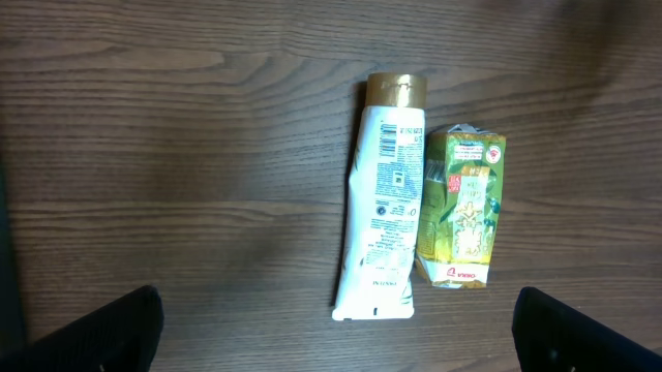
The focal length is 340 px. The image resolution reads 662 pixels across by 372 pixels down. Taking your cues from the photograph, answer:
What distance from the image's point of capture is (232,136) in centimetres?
27.7

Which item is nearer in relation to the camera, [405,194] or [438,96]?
[405,194]

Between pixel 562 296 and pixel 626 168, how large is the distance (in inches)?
5.79

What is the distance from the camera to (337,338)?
307mm

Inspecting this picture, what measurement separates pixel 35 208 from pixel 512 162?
41.1cm

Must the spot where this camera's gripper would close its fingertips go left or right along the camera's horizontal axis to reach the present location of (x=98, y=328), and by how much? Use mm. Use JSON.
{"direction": "left", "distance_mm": 50}

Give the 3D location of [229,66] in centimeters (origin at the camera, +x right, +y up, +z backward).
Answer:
(-8.4, 9.8, -27.2)

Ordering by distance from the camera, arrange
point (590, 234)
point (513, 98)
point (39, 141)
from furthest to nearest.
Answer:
point (590, 234)
point (513, 98)
point (39, 141)

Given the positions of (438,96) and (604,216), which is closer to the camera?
(438,96)

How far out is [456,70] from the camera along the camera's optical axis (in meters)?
0.304

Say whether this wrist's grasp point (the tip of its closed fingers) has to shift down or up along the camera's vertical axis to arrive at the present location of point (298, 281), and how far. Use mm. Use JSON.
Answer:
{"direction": "down", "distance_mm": 49}

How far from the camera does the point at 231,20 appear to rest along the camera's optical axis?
0.270m

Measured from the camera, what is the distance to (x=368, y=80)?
26.9 centimetres

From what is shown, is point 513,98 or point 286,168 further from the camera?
point 513,98

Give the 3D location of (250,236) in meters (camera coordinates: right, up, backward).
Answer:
(-0.069, -0.041, -0.286)

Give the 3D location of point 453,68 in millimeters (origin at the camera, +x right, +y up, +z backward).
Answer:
(110, 108, -304)

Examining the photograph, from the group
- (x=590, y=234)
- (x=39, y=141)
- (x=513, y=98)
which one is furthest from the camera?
(x=590, y=234)

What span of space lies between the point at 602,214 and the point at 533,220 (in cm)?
8.1

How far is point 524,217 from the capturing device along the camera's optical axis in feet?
1.075

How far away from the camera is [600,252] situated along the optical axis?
34.6 cm

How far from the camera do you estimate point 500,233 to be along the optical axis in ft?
1.066

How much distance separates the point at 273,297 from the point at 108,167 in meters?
0.171

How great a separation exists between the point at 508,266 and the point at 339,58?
10.05 inches

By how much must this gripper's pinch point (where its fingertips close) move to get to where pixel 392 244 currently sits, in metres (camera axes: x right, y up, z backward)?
(0.051, -0.013, -0.182)

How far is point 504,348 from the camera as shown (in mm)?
336

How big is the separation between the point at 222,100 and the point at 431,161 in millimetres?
178

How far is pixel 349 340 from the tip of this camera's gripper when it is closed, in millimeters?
240
